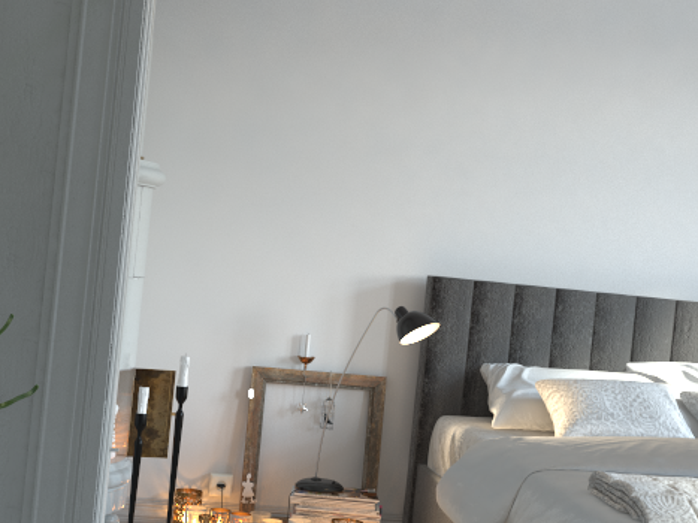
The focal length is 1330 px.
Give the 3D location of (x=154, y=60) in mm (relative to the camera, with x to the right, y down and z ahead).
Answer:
(-736, -764, 5090)

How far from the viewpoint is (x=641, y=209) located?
213 inches

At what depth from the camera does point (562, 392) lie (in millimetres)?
4601

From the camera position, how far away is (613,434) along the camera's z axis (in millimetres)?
4466

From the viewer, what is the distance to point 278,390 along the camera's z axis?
17.0 feet

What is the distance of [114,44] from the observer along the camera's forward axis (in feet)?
4.57

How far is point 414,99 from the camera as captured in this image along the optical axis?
17.2 feet

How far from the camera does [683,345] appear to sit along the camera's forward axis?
527cm

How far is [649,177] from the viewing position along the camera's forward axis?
5400 millimetres

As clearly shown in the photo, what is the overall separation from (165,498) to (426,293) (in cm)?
128

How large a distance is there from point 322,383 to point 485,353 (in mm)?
647

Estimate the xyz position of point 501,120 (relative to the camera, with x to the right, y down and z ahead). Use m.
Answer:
(0.61, -0.57, 5.30)

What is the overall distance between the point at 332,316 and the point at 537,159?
41.0 inches

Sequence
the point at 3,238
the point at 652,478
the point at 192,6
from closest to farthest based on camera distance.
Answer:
1. the point at 3,238
2. the point at 652,478
3. the point at 192,6

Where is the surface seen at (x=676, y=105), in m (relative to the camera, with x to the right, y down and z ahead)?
(1.35, -0.64, 5.41)

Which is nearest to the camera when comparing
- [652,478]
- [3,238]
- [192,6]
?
[3,238]

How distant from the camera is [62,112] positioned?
1.39m

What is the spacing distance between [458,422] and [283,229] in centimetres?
102

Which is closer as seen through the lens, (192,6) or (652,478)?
(652,478)

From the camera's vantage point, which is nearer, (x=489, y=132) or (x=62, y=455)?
(x=62, y=455)

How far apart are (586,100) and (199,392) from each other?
76.3 inches

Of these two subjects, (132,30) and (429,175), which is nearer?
(132,30)

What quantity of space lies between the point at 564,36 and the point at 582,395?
1.58 meters
